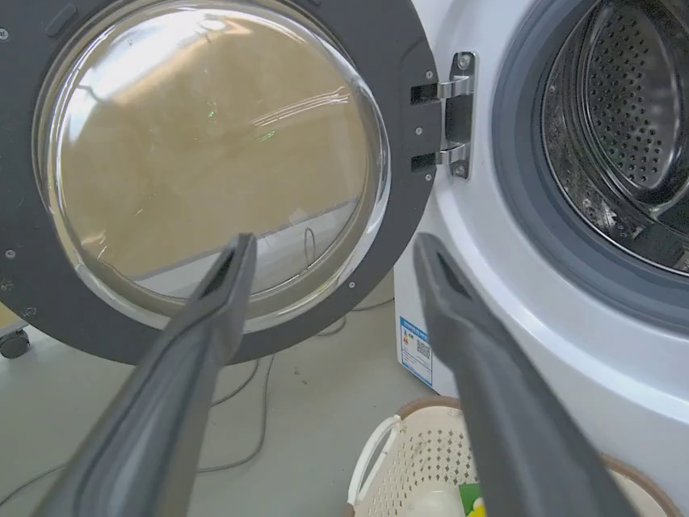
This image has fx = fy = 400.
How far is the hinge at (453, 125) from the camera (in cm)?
45.6
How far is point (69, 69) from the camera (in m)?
0.296
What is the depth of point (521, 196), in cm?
42.9
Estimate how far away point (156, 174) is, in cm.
33.6
